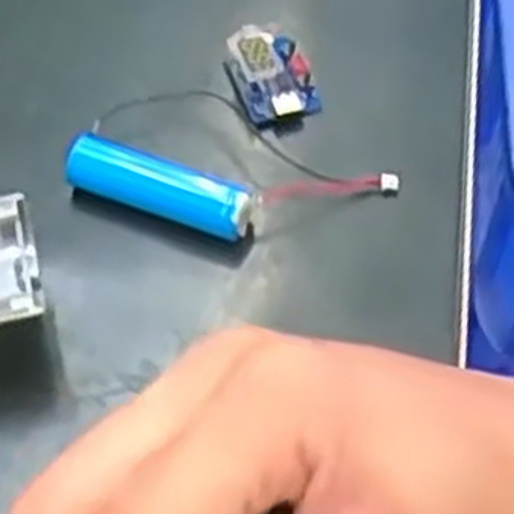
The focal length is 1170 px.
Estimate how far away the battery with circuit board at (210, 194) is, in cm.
32.3
